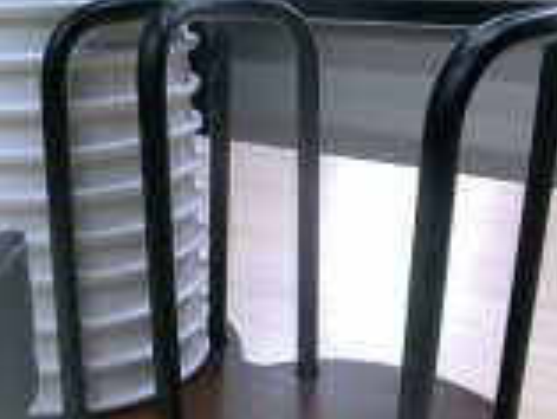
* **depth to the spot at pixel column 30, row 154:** 195 millimetres.
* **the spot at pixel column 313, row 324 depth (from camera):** 243 millimetres.
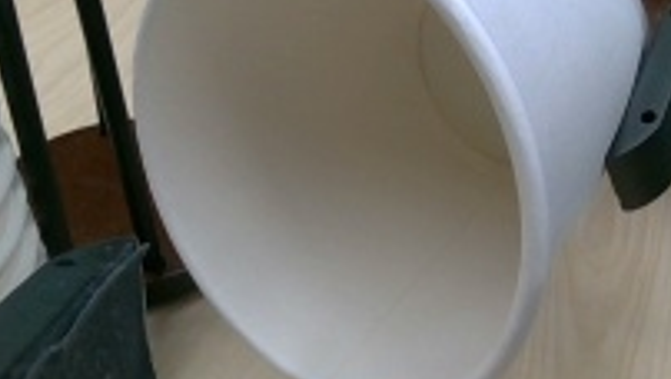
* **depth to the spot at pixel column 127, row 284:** 84 millimetres.
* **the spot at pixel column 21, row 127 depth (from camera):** 167 millimetres.
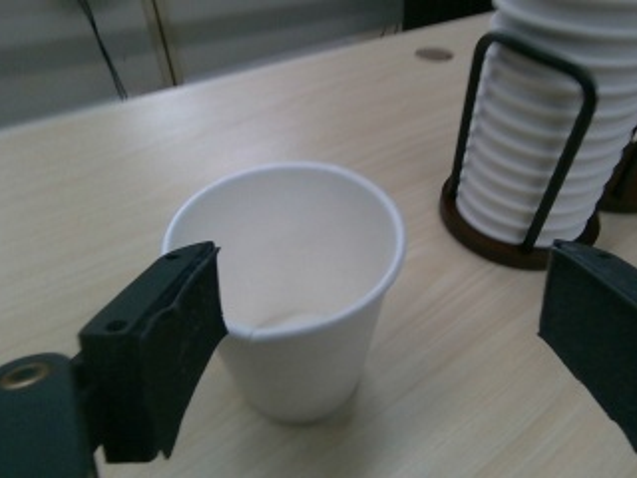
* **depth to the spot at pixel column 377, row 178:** 333 millimetres.
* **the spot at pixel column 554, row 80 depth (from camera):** 194 millimetres.
